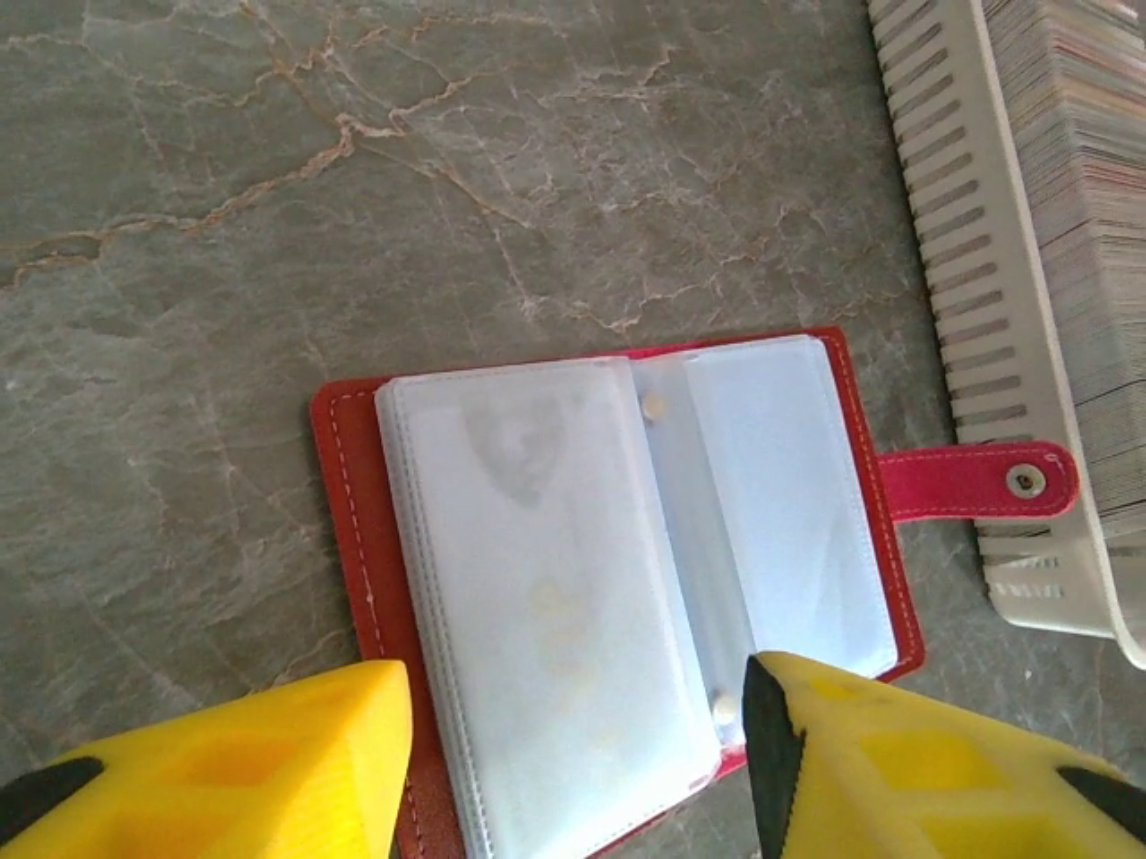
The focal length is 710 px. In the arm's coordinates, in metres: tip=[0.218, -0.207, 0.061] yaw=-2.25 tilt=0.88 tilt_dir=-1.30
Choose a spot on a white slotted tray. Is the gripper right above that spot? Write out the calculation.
White slotted tray: at (951, 215)
Spot straight below the gripper: (448, 667)
Error right in the image ≈ 0.180 m
Error up in the image ≈ 0.139 m
Image right, in the arm's axes = (cos(yaw), sin(yaw)) = (cos(-2.25), sin(-2.25)) = (-0.628, -0.778)
Image up, in the arm's axes = (-sin(yaw), cos(yaw)) = (0.778, -0.628)
Move = error right * image right + error up * image up = 0.180 * (-0.628, -0.778) + 0.139 * (0.778, -0.628) = (-0.005, -0.227) m
Target = tip + move = (0.218, -0.207) + (-0.005, -0.227) = (0.213, -0.434) m
Length of the move = sqrt((-0.005)^2 + (-0.227)^2) = 0.227 m
Lined up (within 0.02 m)? 0.227 >= 0.02, so no
